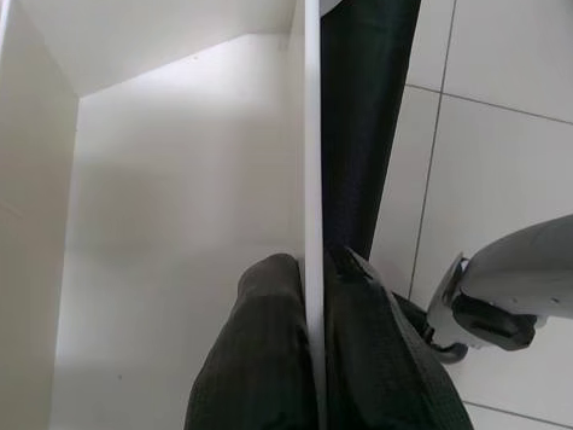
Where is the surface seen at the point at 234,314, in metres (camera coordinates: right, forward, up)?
(-0.008, 0.076, -0.015)

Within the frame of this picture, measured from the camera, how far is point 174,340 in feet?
0.393

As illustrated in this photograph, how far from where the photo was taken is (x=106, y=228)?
13.1 centimetres

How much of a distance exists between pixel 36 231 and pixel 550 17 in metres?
1.109

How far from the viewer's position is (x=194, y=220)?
133 mm

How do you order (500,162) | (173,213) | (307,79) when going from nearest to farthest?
(307,79)
(173,213)
(500,162)

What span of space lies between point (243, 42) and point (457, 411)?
0.125 m

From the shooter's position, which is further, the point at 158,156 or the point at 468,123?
the point at 468,123

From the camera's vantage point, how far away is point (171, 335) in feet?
0.395

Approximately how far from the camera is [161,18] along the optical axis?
0.136m

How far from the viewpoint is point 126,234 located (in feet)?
0.429

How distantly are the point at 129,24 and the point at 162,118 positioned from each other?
0.026 metres

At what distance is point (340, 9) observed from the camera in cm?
15.6

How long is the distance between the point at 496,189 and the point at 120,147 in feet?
2.792

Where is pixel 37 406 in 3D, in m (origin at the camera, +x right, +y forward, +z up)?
(-0.058, 0.110, -0.045)

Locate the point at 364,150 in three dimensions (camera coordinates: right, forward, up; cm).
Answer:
(2.2, 14.5, 1.8)

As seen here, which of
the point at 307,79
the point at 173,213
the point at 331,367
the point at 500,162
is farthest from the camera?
the point at 500,162

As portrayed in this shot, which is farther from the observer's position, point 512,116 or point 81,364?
point 512,116

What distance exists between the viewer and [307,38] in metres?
0.106

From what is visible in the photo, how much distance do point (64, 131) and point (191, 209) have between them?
0.044 meters

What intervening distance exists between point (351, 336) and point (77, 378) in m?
0.081

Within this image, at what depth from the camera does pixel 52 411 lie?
0.114 m

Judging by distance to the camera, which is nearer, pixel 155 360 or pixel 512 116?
pixel 155 360
